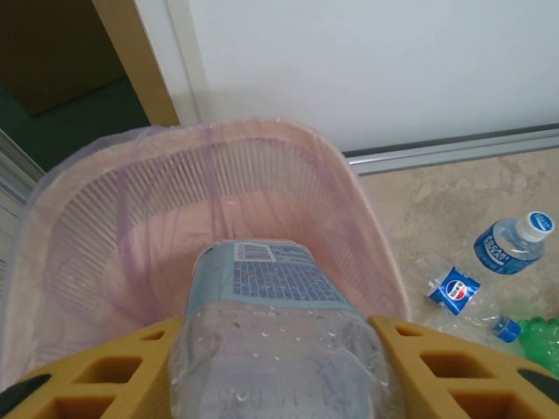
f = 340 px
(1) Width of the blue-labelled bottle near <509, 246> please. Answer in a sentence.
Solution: The estimated width of the blue-labelled bottle near <509, 246> is 6.0 cm.
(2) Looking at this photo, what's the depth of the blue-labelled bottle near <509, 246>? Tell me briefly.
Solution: The blue-labelled bottle near <509, 246> sits 41.2 cm from the camera.
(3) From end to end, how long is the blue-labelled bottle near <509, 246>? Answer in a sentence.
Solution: The longest side of the blue-labelled bottle near <509, 246> is approximately 9.5 cm.
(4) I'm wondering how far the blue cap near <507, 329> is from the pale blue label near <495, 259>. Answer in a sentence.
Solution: The Euclidean distance from the pale blue label near <495, 259> to the blue cap near <507, 329> measures 10.0 cm.
